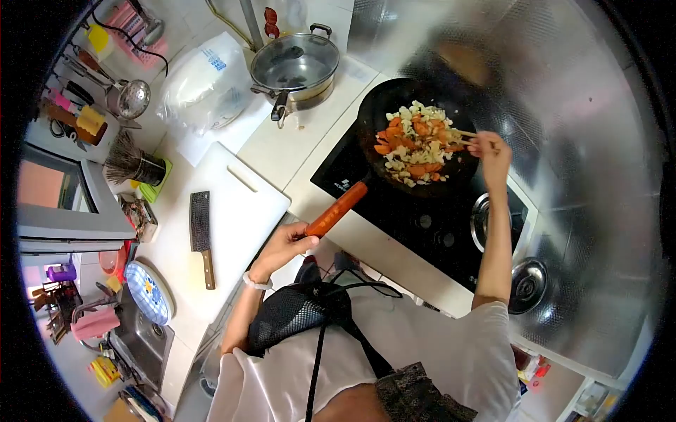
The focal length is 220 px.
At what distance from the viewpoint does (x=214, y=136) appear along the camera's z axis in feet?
1.838

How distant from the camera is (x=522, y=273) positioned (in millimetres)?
539

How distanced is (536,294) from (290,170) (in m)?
0.900

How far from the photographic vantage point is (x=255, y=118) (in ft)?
1.882

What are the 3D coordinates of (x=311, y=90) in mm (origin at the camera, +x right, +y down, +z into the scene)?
(-111, -363, 564)

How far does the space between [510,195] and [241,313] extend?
35.19 inches

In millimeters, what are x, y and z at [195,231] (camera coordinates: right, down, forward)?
(-451, 59, 519)

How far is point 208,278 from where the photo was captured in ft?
1.661

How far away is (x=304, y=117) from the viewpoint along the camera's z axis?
611 millimetres

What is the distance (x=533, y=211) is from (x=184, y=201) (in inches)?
51.82

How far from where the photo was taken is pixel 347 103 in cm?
60.0

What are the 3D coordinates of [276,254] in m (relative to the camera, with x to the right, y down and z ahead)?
(-0.125, 0.073, 0.354)

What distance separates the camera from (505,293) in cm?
30.0

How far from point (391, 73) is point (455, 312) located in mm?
833

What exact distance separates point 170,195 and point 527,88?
5.071 feet

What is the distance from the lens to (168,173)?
0.542m

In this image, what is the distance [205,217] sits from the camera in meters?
0.533

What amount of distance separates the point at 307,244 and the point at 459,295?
514 millimetres
